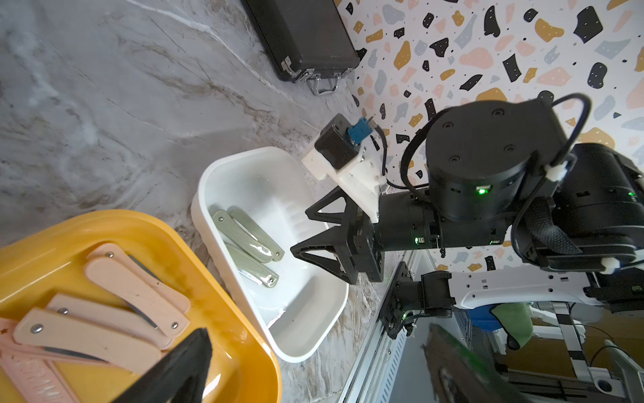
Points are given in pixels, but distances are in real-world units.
The spot at column 325, row 360 and the spot at column 349, row 244 are 10.1 inches apart.
Looking through the camera, the spot at column 79, row 153 is about 8.5 inches away.
The camera is separated from the spot at column 349, row 244 by 8.2 inches.
